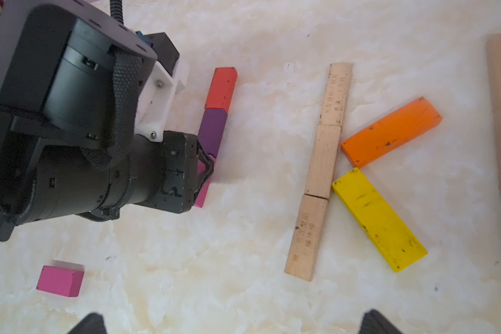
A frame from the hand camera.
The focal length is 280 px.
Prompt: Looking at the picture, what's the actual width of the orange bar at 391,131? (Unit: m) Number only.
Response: 0.031

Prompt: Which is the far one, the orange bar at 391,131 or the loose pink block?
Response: loose pink block

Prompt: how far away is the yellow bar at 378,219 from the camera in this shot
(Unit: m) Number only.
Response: 0.256

